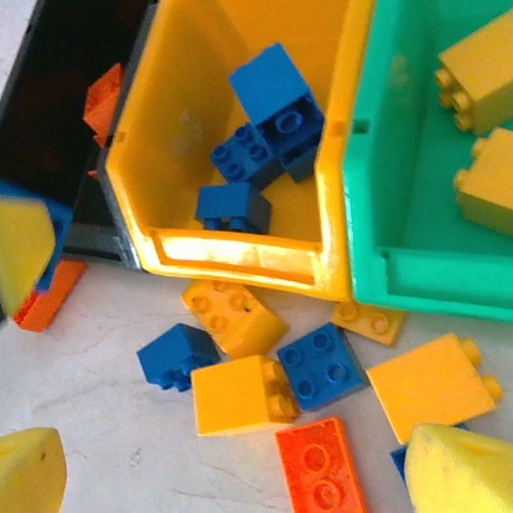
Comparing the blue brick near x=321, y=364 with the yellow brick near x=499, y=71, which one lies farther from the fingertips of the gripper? the yellow brick
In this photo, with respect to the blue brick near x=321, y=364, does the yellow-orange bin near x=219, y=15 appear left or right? left
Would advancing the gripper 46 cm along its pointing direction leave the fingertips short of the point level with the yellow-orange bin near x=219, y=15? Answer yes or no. no
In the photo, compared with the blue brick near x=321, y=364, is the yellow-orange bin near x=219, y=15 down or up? up
